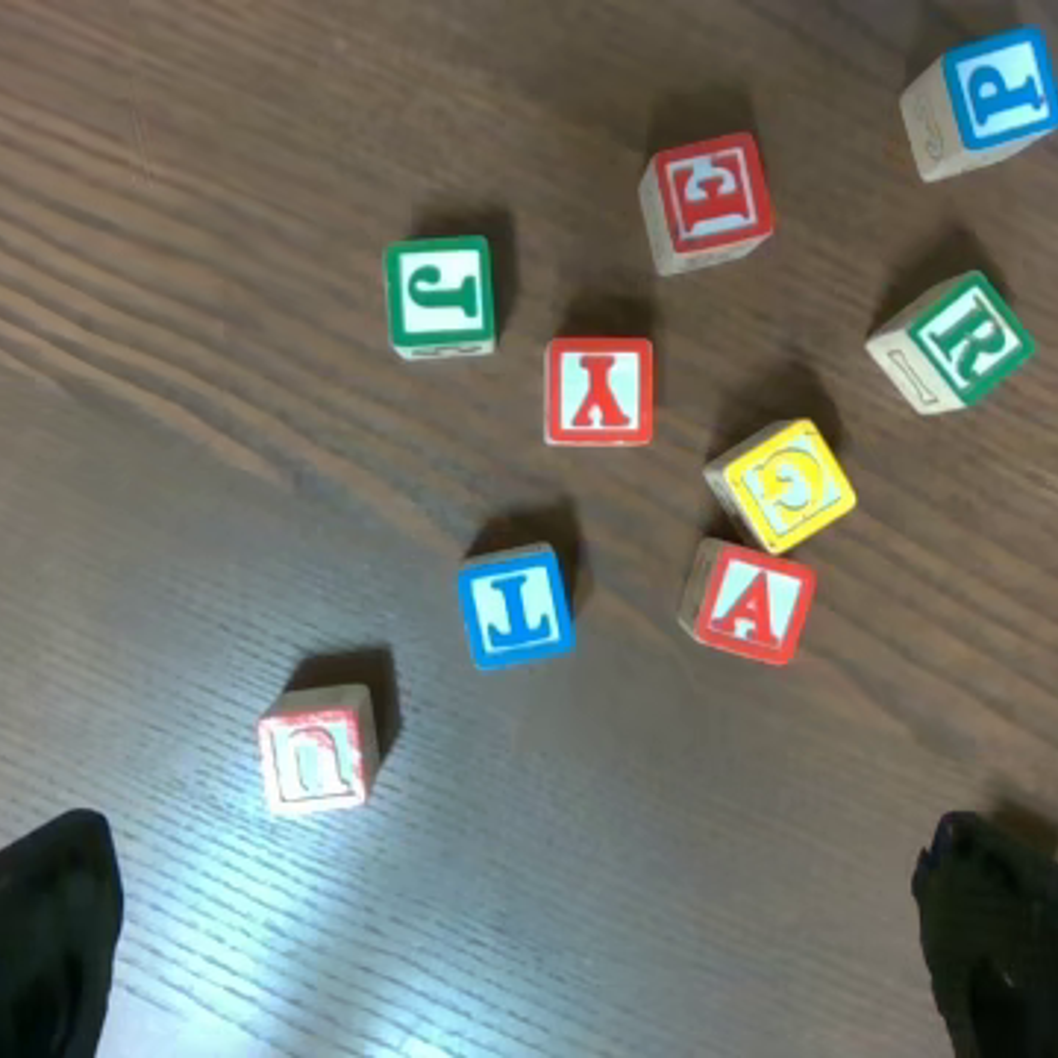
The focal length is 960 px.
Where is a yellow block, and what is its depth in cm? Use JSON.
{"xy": [789, 486], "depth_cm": 27.8}
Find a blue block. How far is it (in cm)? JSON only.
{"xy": [515, 606], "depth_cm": 27.9}
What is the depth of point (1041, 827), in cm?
31.7
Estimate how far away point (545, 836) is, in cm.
31.6
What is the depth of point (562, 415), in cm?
27.6
